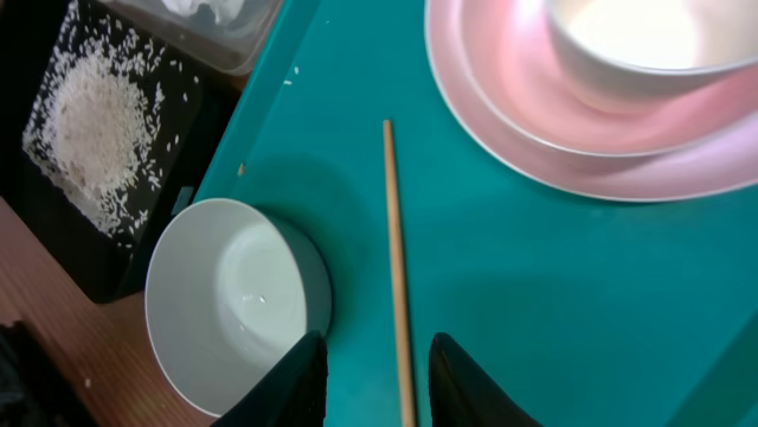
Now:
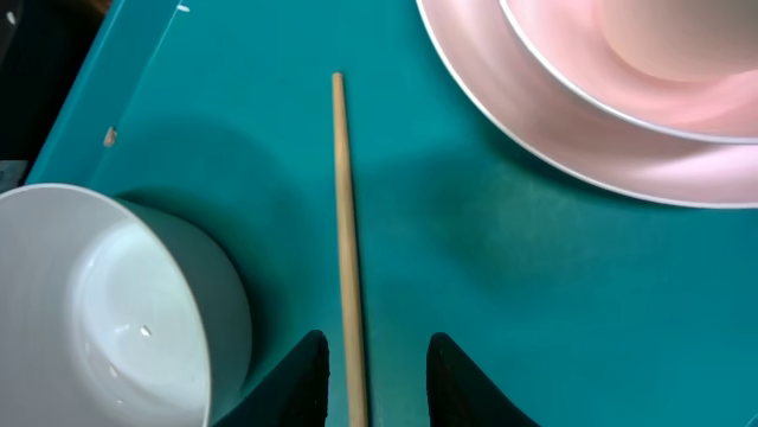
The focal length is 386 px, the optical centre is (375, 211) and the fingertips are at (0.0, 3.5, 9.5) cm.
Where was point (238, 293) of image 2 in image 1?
[323, 273]
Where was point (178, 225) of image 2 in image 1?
[286, 227]
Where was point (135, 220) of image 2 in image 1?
[266, 221]
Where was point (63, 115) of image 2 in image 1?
[216, 157]
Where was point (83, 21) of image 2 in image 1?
[228, 97]
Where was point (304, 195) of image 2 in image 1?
[367, 206]
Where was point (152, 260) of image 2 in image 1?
[271, 250]
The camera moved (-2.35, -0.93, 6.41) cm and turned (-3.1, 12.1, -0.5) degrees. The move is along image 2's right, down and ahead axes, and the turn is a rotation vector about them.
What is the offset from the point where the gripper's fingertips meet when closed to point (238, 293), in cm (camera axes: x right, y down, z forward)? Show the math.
In image 1: (323, 273)
Lens distortion: small
Corrected for the turn = (323, 273) rotated by (3.1, -12.1, 0.5) degrees = (236, 254)
Disparity in y = 254 - 293 = -39 px
Pixels from centre = 254 - 211 = 43 px
Depth = (focal length * move down - pixels from centre * move ahead) / disparity = (386 * (-0.93) - 43 * 6.41) / (-39) = (-358.98 - 275.63) / (-39) = -634.61 / (-39) = 16.3 cm
Right of the camera = (x - centre x) * depth / focal length = (238 - 375) * 16.3 / 386 = -5.8 cm
Down from the camera = (y - centre y) * depth / focal length = (293 - 211) * 16.3 / 386 = 3.5 cm
Offset = (right, down, depth) - fingertips = (-5.8, 3.5, 16.3) - (0.0, 3.5, 9.5) = (-5.8, 0.0, 6.8) cm
Would the fingertips close on that exact spot? no
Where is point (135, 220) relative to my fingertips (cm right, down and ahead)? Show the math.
In image 1: (266, 221)
Lens distortion: small, but there's too little parallax to triangulate reliably
Estimated depth: about 11.8 cm
Right of the camera = (x - centre x) * depth / focal length = (135 - 375) * 11.8 / 386 = -7.3 cm
Down from the camera = (y - centre y) * depth / focal length = (220 - 211) * 11.8 / 386 = 0.3 cm
Offset = (right, down, depth) - fingertips = (-7.3, 0.3, 11.8) - (0.0, 3.5, 9.5) = (-7.3, -3.2, 2.3) cm
Would the fingertips close on that exact spot? no
